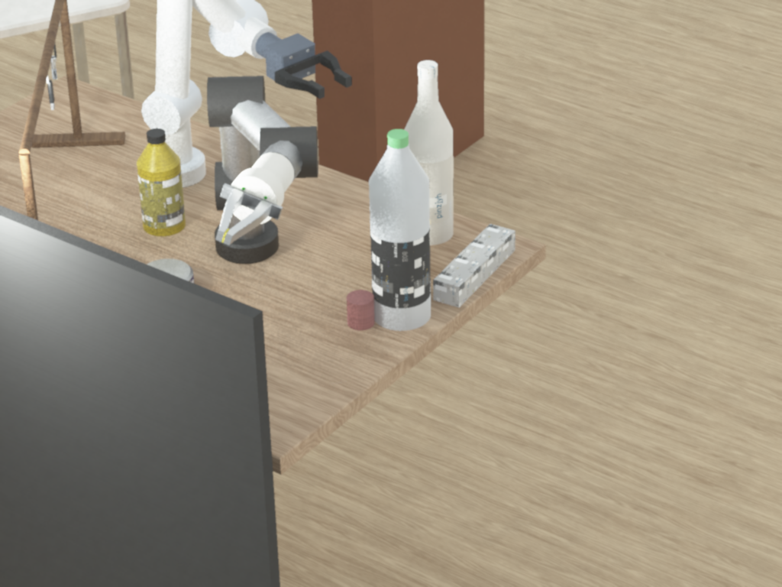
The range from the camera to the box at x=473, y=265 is 3.26 m.
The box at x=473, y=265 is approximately 0.06 m in width.
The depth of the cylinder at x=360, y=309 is 3.16 m.
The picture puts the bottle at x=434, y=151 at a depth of 3.29 m.
